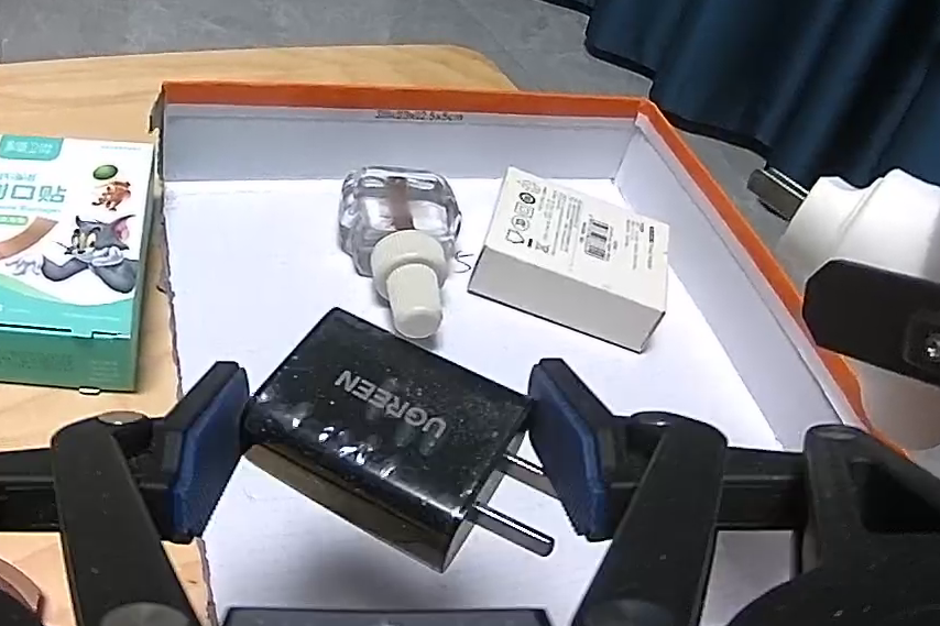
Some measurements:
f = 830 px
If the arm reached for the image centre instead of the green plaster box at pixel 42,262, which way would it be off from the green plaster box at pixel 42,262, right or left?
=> right
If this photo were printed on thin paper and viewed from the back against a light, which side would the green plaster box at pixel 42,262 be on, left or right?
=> right
